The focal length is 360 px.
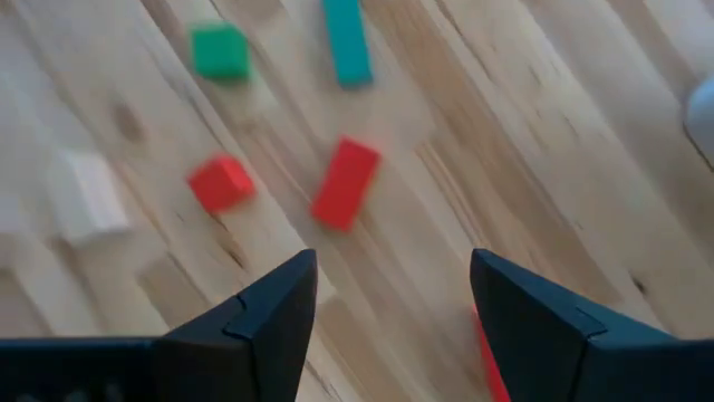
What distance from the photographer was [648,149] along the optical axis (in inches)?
9.71

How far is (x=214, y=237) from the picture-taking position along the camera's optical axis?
11.02 inches

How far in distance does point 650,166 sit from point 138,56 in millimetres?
385

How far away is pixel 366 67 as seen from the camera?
0.25 metres

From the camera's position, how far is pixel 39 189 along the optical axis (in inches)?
11.49

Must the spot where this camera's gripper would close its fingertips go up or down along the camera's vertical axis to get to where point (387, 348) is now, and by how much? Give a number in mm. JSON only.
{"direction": "down", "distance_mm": 92}

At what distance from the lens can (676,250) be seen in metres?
0.25

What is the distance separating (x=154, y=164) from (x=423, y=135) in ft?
0.69

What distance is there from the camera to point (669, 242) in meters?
0.25

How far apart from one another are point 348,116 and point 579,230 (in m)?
0.18

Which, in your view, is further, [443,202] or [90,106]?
[90,106]

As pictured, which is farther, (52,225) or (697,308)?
(52,225)

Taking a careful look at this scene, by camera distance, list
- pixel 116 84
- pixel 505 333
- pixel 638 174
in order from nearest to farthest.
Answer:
pixel 505 333
pixel 638 174
pixel 116 84

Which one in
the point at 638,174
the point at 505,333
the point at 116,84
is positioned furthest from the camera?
the point at 116,84

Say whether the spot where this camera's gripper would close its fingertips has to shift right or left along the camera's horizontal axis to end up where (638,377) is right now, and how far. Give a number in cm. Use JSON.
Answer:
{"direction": "right", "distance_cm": 2.7}

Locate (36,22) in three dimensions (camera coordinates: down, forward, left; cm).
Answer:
(-14.2, 28.5, 26.1)

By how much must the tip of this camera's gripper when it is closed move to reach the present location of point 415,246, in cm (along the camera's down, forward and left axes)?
(1.4, 15.6, -2.8)

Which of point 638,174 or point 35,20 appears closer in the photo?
point 638,174

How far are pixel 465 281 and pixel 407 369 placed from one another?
0.08 metres

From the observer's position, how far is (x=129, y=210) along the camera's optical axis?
0.28 meters

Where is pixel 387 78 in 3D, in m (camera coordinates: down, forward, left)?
(-0.089, 0.261, -0.017)

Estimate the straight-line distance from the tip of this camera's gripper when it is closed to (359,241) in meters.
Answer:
0.16

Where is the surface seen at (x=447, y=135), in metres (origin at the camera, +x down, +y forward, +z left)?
(-0.047, 0.259, -0.060)

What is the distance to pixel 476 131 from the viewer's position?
25.7cm

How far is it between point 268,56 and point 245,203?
0.367ft

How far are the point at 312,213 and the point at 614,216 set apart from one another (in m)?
0.21

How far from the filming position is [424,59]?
25.7cm
